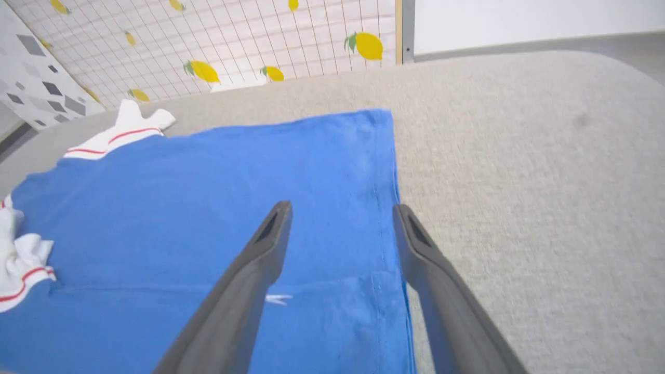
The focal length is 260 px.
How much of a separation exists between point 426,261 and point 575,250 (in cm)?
16.3

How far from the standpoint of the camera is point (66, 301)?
0.212m

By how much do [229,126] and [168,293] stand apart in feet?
0.684

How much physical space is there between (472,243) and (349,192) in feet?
0.329

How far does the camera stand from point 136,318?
0.629 ft

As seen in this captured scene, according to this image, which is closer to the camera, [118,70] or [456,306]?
[456,306]

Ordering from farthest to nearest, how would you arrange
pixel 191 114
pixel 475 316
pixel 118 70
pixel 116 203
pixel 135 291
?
pixel 118 70 → pixel 191 114 → pixel 116 203 → pixel 135 291 → pixel 475 316

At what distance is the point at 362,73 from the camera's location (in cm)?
37.8

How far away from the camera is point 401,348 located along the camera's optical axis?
0.472 ft

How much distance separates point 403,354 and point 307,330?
6.1cm

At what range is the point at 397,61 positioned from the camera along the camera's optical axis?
830 mm

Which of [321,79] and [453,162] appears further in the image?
[321,79]

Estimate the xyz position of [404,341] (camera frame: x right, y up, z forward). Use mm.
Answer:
(41, -89, 146)

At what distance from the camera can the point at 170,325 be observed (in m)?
0.184

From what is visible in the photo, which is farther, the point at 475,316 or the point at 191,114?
the point at 191,114

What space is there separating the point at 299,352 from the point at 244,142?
22.4 centimetres

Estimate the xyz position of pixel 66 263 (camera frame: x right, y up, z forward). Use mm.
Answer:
(-258, -75, 236)

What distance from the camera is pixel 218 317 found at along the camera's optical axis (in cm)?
6.0

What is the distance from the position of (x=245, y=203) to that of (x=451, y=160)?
7.53 inches

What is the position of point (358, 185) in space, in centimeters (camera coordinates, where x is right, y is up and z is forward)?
(2.3, 0.1, 22.7)

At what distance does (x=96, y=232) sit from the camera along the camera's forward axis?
0.252 m

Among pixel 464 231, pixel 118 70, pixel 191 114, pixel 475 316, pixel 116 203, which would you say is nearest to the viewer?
pixel 475 316

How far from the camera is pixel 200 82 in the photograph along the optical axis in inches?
38.04
